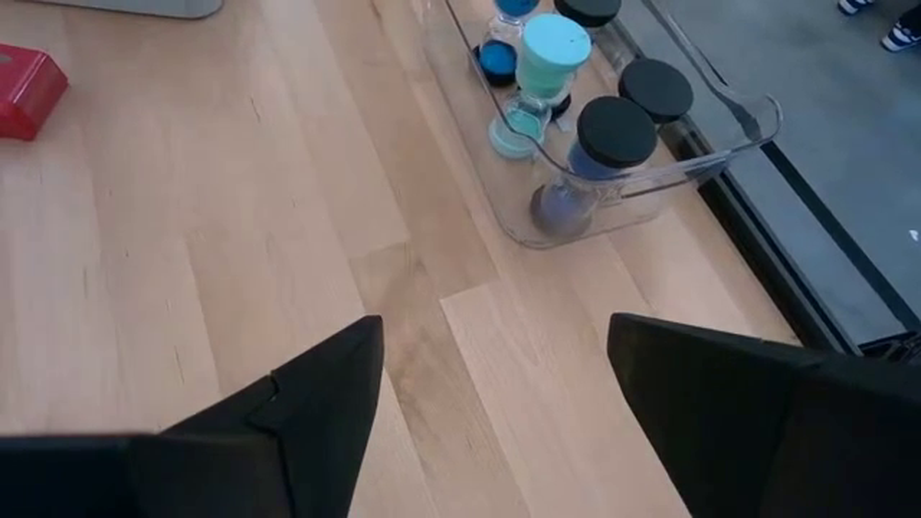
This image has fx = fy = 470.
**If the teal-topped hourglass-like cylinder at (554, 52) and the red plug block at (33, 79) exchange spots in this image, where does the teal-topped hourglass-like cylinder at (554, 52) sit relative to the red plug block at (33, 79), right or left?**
Left

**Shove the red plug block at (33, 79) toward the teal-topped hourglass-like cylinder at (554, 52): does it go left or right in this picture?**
Right

